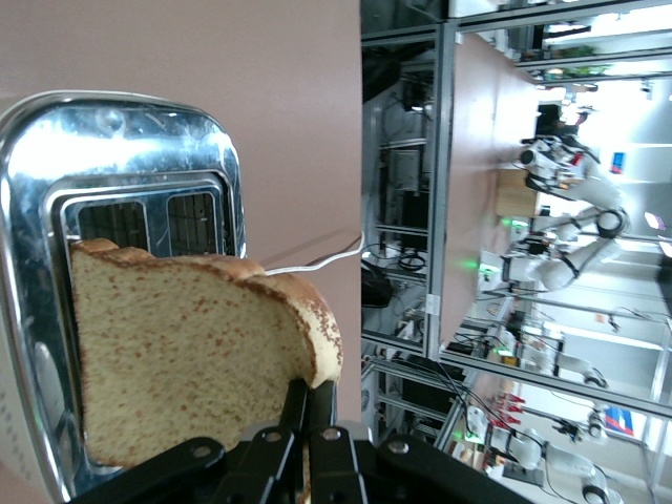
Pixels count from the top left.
- Okay, how far behind the bread at [189, 356] does the toaster at [63, 263] sit? Give it in mm. Tell me briefly.
- Just about 27 mm.
- dist the surface at [151, 235] to the surface at [503, 128]? Give it in mm. Answer in a sentence.
- I'd say 2198 mm.
- The surface at [503, 128] — depth? Give it in mm. Answer in a sentence.
- I'd estimate 2104 mm.
- the surface at [200, 439] further from lens than the surface at [151, 235]
Write 1 for yes and 0 for no.
- 0
